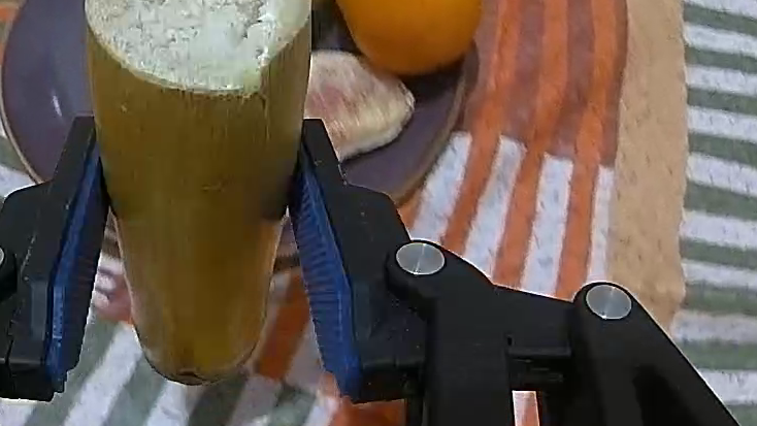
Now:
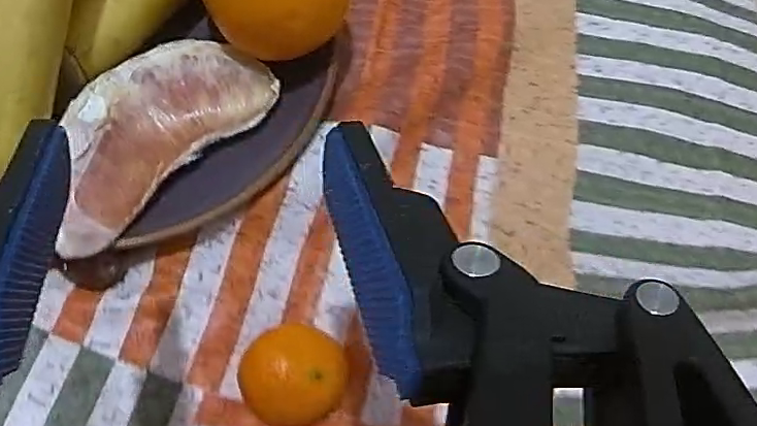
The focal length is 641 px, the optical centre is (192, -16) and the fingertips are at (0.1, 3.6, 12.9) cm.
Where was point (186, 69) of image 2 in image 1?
[324, 82]
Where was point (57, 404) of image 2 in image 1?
[193, 416]
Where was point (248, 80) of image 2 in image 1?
[383, 94]
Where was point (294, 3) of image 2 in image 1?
[435, 17]
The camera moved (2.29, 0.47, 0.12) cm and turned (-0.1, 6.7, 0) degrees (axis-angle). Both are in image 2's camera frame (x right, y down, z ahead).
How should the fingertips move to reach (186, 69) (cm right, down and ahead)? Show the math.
In image 1: (324, 82)
Lens distortion: small
Corrected for the turn = (324, 82) rotated by (0.1, -6.7, 0) degrees = (247, 79)
Shift in x = 247 - 186 = 61 px
Pixels from centre = 247 - 192 = 55 px
Depth = (focal length * move right - pixels from centre * move ahead) / shift = (641 * 2.29 - 55 * 0.12) / 61 = (1467.89 - 6.6) / 61 = 1461.29 / 61 = 24.0 cm
Right of the camera = (x - centre x) * depth / focal length = (186 - 192) * 24.0 / 641 = -0.2 cm
Down from the camera = (y - centre y) * depth / focal length = (69 - (-16)) * 24.0 / 641 = 3.2 cm
From the fingertips = (right, down, depth) - fingertips = (-0.2, 3.2, 24.0) - (0.1, 3.6, 12.9) = (-0.3, -0.4, 11.1) cm
Between the fingers? no
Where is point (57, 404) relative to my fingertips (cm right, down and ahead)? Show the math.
In image 1: (193, 416)
Lens distortion: too large to triangulate
Depth by eye ≈ 16.7 cm
Right of the camera ≈ -4.3 cm
Down from the camera ≈ 13.2 cm
From the fingertips = (right, down, depth) - fingertips = (-4.3, 13.2, 16.7) - (0.1, 3.6, 12.9) = (-4.4, 9.6, 3.8) cm
Between the fingers? no
